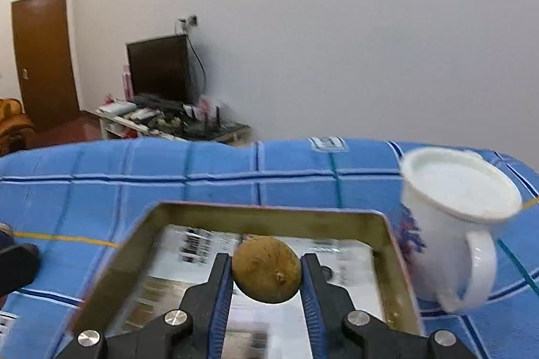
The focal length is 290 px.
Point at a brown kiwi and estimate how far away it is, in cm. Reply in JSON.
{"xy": [266, 269], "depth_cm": 10.8}
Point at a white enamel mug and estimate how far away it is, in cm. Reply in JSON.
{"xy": [455, 226], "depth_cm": 15.3}
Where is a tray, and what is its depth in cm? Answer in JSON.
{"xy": [260, 212], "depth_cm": 23.9}
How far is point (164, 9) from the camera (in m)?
1.71
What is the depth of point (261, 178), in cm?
29.0
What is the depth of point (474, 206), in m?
0.15
